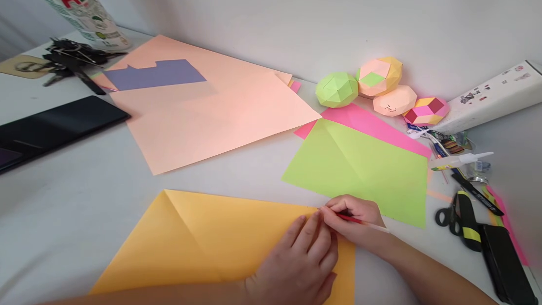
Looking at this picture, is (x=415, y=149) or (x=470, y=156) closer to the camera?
(x=470, y=156)

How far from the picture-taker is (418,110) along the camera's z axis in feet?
1.014

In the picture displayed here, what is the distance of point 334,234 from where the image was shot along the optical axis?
22.5 cm

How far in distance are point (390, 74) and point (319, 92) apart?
0.140m

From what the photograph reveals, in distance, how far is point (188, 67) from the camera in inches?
14.68

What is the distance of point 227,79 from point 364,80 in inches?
11.25

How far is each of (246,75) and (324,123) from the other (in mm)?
225

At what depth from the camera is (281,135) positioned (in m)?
0.320

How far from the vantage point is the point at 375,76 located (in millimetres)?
268

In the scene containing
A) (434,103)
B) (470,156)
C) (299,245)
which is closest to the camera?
(299,245)

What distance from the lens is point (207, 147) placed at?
0.285 meters

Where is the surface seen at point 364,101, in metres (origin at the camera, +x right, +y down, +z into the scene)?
(0.251, -0.184, 0.379)

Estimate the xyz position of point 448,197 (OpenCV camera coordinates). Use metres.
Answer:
(0.389, 0.133, 0.267)

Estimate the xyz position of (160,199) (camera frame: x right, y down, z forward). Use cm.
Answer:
(-14.7, 8.7, 25.7)

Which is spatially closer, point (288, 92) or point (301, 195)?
point (301, 195)

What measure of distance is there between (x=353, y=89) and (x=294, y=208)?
32.4 centimetres

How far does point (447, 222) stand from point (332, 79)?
1.431ft

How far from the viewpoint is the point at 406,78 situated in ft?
1.078

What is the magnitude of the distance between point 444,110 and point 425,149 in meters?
0.127

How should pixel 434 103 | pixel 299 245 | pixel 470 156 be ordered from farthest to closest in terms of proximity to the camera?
pixel 434 103
pixel 470 156
pixel 299 245

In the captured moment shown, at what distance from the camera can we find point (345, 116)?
349 millimetres

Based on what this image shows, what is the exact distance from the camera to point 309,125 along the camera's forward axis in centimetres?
33.0

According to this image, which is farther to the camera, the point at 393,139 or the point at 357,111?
the point at 357,111
